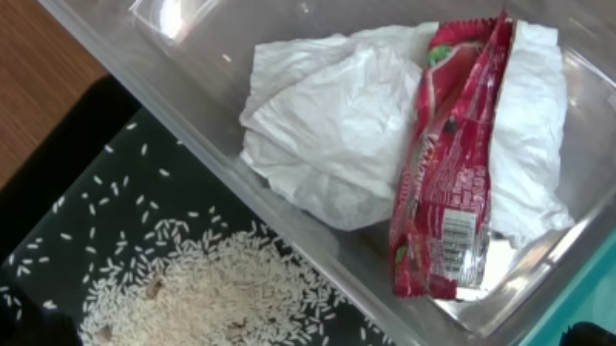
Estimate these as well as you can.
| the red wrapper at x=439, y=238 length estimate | 12.5 centimeters |
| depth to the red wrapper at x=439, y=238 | 23.8 centimeters |
